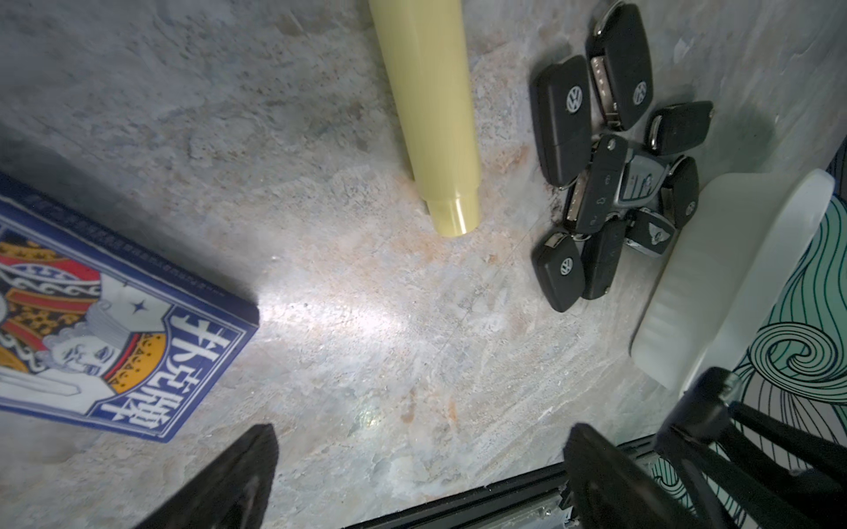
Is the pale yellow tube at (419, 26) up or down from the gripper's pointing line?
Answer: Up.
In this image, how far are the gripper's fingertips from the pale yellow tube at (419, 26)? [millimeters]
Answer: 128 millimeters.
